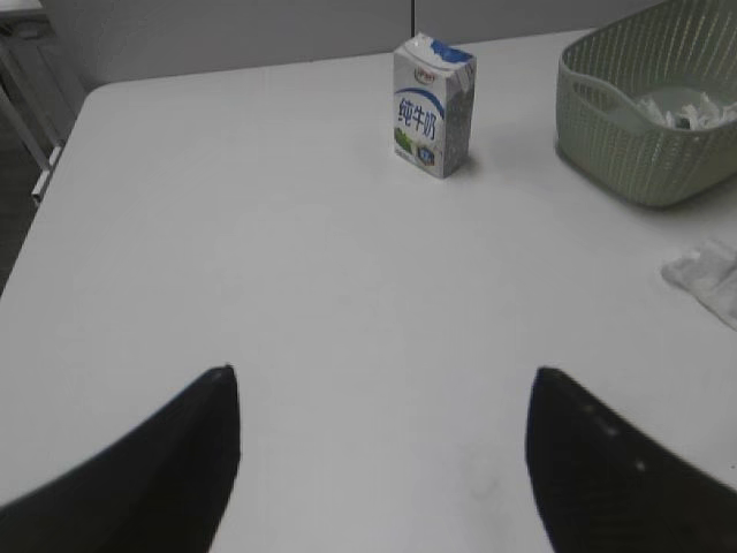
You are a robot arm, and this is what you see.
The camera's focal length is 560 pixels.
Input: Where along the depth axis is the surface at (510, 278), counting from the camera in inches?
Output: 16.8
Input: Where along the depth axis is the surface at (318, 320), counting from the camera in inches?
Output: 16.2
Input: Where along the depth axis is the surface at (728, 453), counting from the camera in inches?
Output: 12.9
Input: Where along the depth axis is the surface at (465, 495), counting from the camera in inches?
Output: 12.7
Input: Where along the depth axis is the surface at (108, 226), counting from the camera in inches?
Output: 19.6
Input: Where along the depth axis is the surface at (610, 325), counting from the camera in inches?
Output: 15.4
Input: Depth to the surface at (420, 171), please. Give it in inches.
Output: 20.5
